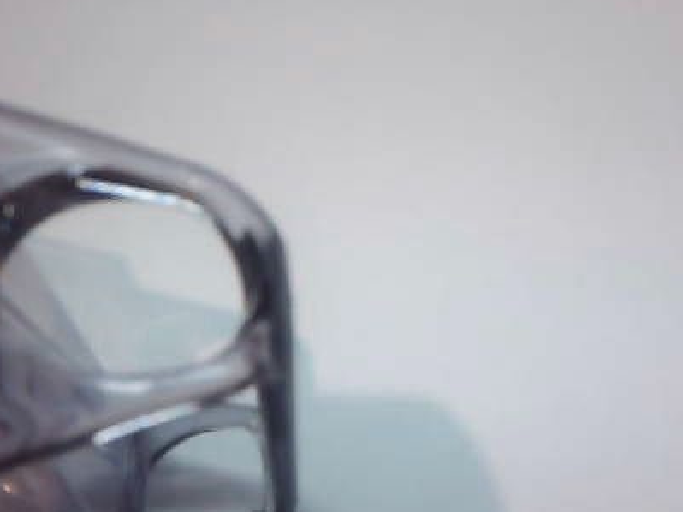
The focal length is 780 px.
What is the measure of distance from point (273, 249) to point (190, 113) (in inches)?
1.90

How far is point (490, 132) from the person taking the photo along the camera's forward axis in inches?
7.78

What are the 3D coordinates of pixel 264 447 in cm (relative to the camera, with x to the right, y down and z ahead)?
(-1.6, 3.9, 15.8)

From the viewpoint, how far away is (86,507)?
0.151m

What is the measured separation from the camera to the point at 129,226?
18.7 centimetres

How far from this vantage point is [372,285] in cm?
17.7

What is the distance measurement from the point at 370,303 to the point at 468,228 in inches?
1.20

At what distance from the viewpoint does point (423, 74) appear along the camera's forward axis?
0.208 metres

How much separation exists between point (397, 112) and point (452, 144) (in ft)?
0.057

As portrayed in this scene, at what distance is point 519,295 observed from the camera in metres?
0.174

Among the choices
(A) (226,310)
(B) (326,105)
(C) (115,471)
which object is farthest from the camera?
(B) (326,105)

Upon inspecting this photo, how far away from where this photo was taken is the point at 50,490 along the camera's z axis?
0.152m

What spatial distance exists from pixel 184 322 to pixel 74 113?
0.071 meters

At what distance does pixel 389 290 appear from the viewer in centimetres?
17.6

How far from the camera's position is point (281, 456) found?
0.157 metres

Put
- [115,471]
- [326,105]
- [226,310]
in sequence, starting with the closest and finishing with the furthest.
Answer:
[115,471] → [226,310] → [326,105]

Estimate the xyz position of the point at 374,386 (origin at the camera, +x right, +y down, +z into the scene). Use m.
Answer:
(0.007, 0.027, 0.164)

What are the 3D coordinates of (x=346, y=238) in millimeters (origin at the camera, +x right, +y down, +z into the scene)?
(1, -4, 183)

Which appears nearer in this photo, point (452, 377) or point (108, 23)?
point (452, 377)

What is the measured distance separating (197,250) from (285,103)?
49 millimetres

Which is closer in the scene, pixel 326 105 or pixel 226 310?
pixel 226 310

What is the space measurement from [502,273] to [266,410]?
61 millimetres
